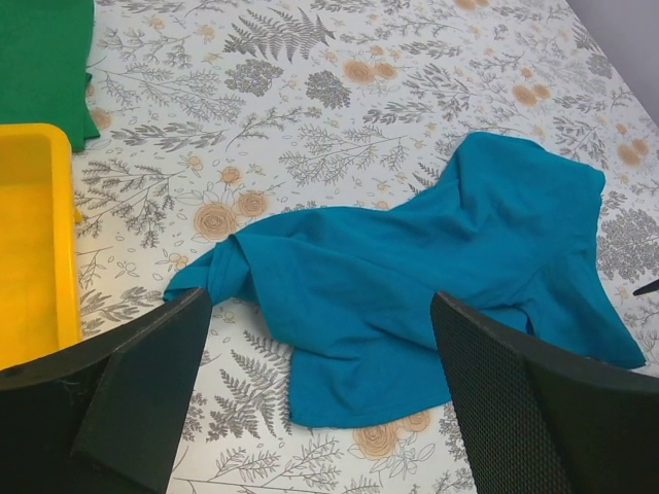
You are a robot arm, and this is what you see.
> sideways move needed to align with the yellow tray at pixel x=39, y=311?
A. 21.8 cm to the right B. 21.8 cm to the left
B. 21.8 cm to the left
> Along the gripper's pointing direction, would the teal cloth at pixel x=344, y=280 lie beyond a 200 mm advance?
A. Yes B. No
B. No
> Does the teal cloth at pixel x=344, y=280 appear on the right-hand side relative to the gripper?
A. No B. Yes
B. Yes
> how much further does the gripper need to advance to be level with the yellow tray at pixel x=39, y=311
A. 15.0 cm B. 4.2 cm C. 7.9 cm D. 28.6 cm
C. 7.9 cm
